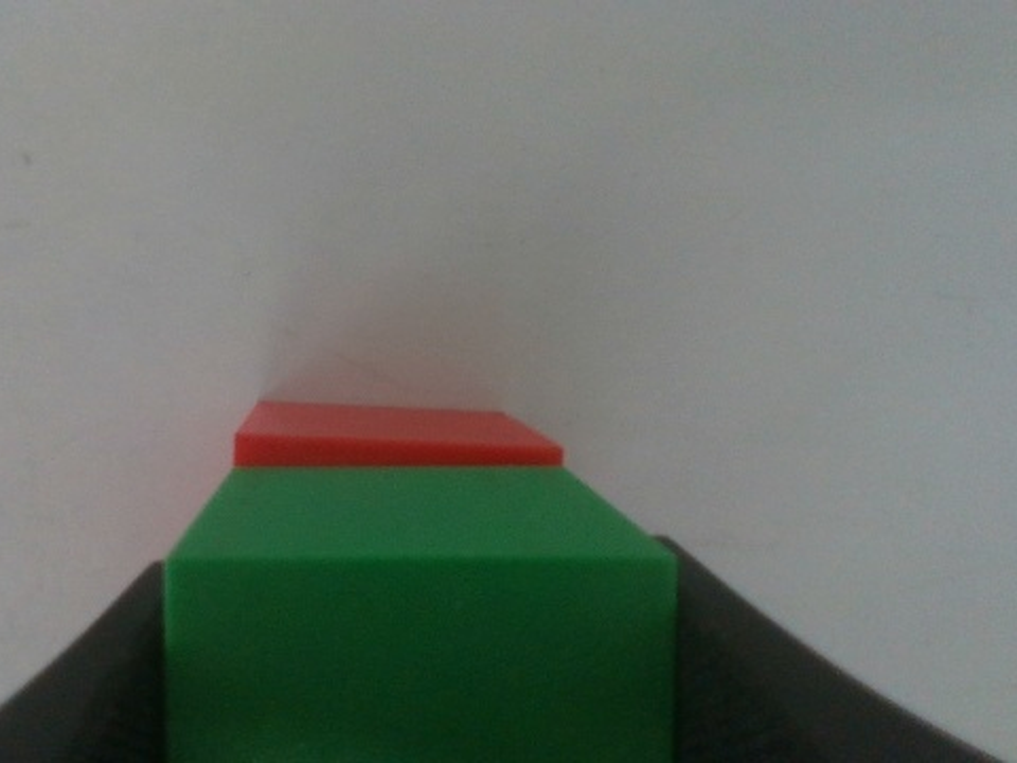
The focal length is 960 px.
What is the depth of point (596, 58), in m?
0.19
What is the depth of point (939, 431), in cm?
19.6
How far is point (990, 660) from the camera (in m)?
0.20
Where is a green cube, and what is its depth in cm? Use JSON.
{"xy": [420, 613], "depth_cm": 10.6}
